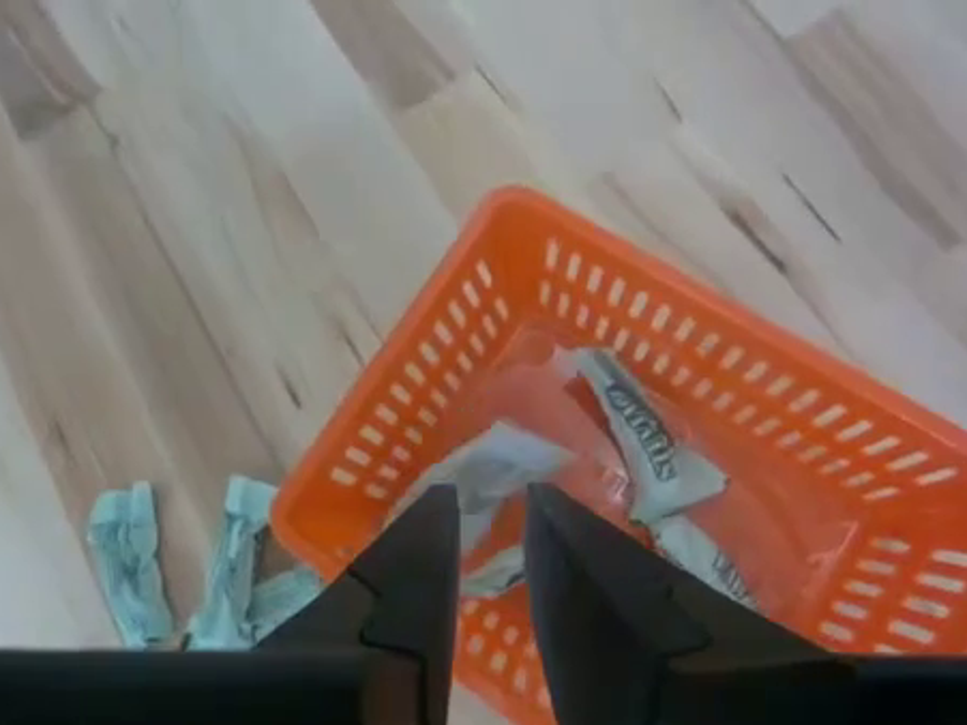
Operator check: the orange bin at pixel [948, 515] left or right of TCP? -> right
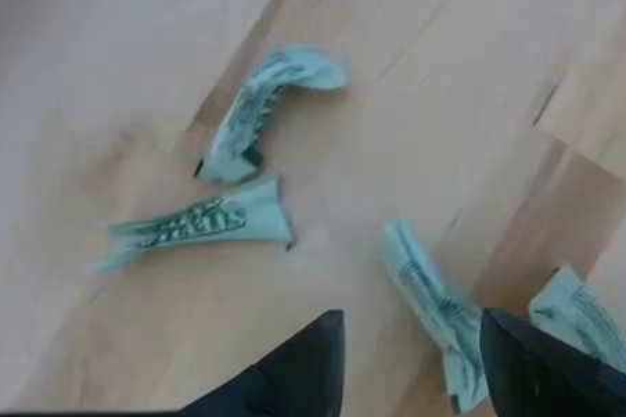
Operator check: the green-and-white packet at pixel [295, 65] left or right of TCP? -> left
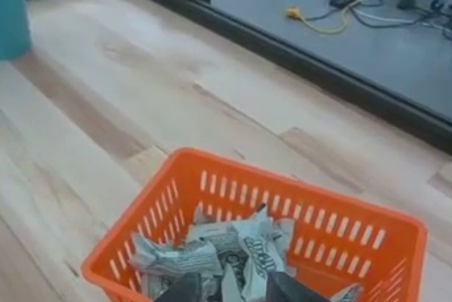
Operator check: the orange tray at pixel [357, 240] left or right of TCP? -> right
